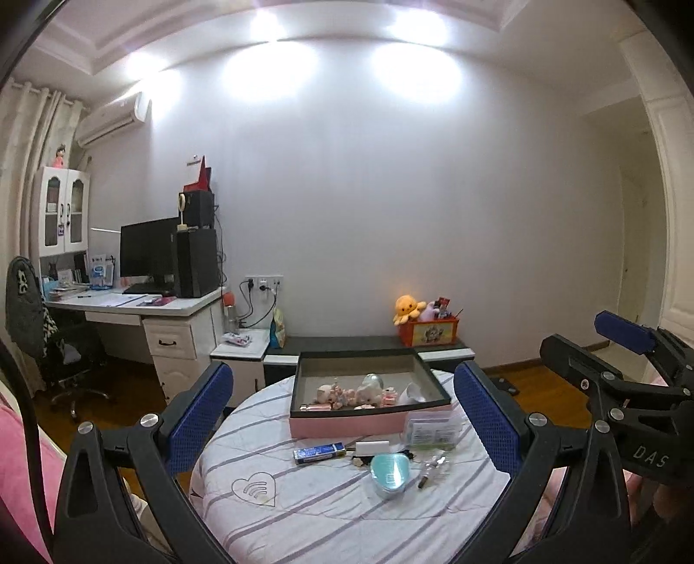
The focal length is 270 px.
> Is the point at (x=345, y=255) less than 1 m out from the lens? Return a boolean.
false
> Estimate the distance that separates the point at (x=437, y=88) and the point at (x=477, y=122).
0.37 m
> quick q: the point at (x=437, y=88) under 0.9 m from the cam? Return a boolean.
false
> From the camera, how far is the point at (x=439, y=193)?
1.50 m
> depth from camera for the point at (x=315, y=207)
1.49 m
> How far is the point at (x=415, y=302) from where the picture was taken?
1.46 m
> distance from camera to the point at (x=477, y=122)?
1.43 m
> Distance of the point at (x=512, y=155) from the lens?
1.47 m
